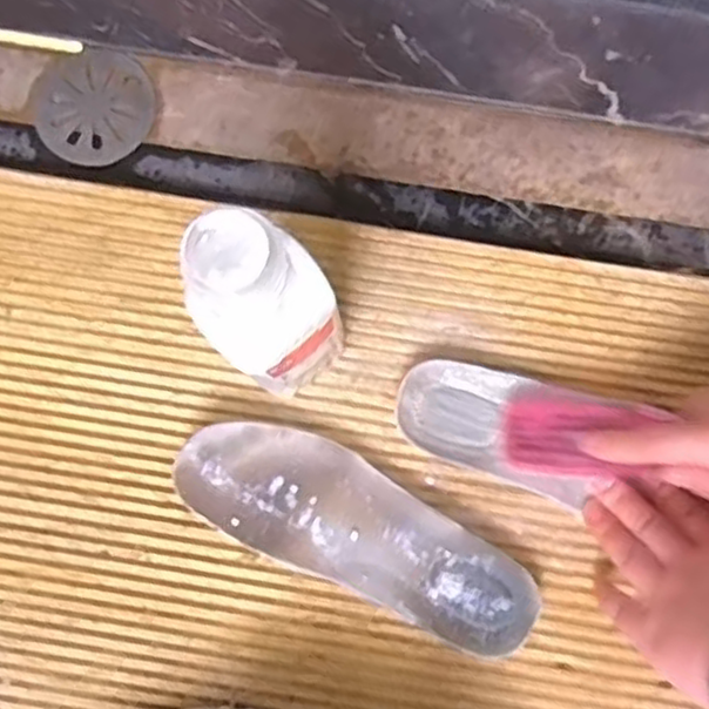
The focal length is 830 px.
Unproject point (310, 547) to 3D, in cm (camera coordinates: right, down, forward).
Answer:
(-2.6, 11.3, 48.9)

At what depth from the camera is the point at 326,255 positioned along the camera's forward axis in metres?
0.518

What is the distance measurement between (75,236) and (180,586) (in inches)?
8.79

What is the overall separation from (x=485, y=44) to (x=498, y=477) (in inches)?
9.81

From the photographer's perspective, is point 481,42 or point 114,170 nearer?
point 481,42

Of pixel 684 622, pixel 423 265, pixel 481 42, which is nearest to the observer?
pixel 684 622

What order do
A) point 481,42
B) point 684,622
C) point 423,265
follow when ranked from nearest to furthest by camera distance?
point 684,622 → point 481,42 → point 423,265

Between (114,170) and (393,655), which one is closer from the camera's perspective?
(393,655)

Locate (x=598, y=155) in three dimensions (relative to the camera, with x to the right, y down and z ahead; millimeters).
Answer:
(159, -130, 539)

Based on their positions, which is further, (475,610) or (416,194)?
(416,194)

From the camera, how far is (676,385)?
0.503 m

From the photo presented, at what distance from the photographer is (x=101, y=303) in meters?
0.519

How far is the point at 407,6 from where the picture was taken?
444mm

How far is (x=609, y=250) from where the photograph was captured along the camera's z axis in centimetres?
53.5

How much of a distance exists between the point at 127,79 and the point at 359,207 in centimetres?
17.6

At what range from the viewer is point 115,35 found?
534 millimetres

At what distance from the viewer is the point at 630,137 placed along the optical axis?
1.767 feet

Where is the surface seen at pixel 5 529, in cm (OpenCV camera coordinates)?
(-20.7, 10.4, 50.3)

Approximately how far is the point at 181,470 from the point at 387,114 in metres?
0.262

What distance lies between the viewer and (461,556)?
0.484 metres

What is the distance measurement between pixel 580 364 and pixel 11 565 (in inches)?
14.20

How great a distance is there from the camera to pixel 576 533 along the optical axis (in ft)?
1.615
